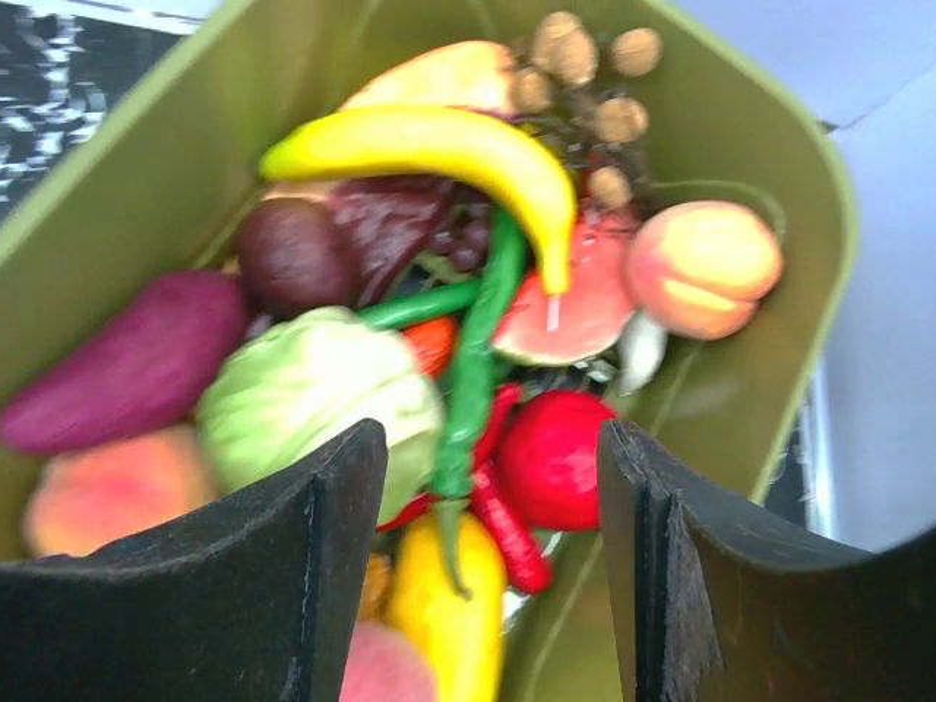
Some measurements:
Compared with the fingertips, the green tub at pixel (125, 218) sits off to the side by 141 mm left.
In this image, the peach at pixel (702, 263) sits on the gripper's right.
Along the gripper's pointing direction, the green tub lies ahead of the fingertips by 113 mm.
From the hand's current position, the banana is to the left.
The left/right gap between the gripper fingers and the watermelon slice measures 49 mm right.
